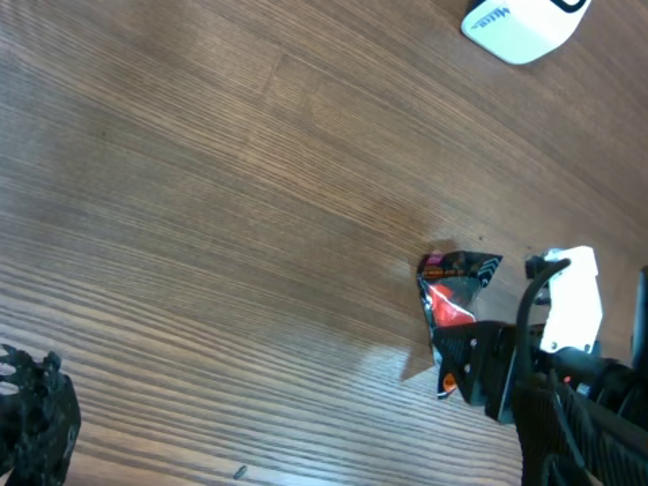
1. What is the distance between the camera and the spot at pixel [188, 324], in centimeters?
Roughly 32.7 centimeters from the viewpoint.
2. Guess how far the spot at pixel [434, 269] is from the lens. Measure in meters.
The spot at pixel [434, 269] sits about 0.409 meters away.
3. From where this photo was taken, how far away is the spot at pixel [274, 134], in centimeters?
Estimated at 34.9 centimeters.
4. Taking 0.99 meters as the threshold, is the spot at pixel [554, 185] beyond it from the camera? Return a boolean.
false
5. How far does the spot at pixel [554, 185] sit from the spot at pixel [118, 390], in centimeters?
About 46.7 centimeters, straight-line.
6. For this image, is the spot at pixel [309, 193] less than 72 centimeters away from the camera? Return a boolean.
true
